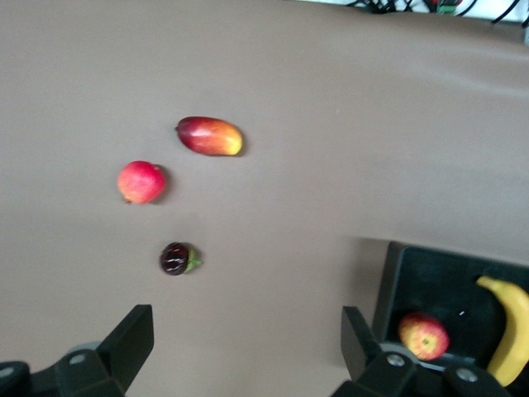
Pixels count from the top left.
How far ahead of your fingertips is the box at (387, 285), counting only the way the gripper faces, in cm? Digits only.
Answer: 36.4
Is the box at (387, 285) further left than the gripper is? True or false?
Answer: False.
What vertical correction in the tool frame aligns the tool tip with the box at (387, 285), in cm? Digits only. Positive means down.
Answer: 11.1
